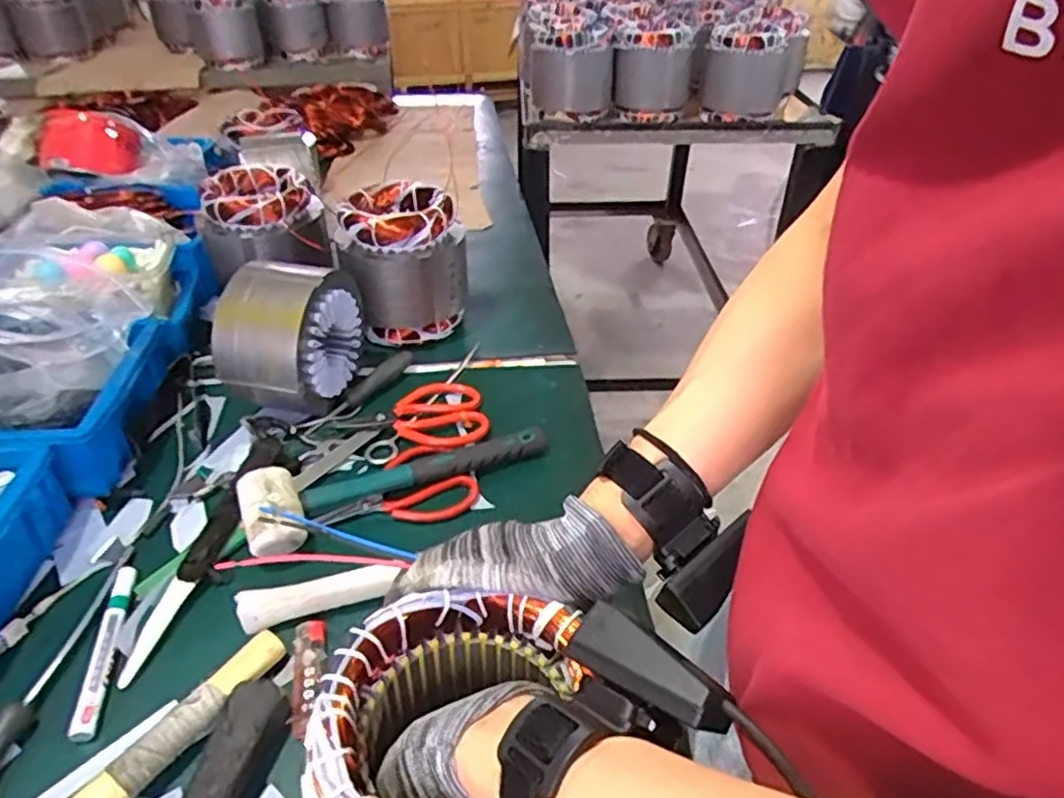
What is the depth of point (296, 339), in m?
0.675
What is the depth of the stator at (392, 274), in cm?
84.6
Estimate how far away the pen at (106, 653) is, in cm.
52.7
